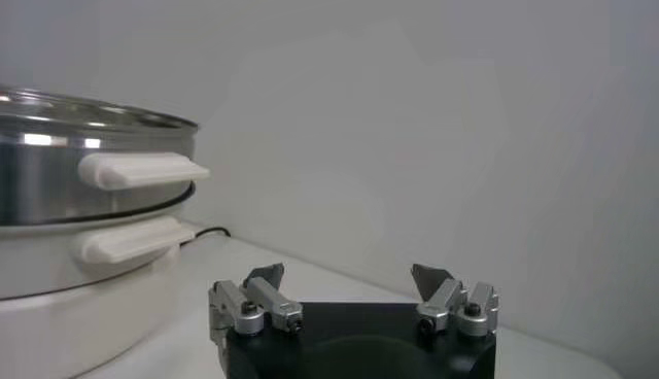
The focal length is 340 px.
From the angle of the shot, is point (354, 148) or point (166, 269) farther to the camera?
point (354, 148)

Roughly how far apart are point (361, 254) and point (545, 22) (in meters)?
0.427

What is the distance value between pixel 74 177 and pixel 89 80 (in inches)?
25.86

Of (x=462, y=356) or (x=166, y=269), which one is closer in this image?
(x=462, y=356)

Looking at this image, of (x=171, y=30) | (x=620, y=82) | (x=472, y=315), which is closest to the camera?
(x=472, y=315)

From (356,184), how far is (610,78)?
366 millimetres

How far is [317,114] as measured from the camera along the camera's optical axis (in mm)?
568

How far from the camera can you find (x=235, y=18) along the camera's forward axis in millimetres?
598

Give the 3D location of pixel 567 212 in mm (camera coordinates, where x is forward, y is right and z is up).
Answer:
(461, 323, -30)

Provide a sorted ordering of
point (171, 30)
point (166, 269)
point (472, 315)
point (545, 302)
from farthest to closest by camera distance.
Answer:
point (171, 30) > point (545, 302) > point (166, 269) > point (472, 315)

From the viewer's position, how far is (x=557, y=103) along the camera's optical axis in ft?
1.469

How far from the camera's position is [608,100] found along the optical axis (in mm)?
429

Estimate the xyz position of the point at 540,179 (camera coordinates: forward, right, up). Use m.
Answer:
(0.467, 0.288, 0.016)

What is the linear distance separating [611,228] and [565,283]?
9.6 centimetres

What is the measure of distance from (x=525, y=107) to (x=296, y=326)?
1.505 ft

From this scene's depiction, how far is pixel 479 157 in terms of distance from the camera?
1.607 ft

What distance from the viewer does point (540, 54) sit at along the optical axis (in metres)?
0.448

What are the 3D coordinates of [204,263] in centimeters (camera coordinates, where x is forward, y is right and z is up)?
(53.5, -20.5, -11.5)

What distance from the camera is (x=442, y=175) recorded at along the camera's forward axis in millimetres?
511

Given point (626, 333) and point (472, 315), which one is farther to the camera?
point (626, 333)

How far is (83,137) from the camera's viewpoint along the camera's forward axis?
234 mm

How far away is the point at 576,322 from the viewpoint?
478 mm

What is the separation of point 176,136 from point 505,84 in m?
0.426
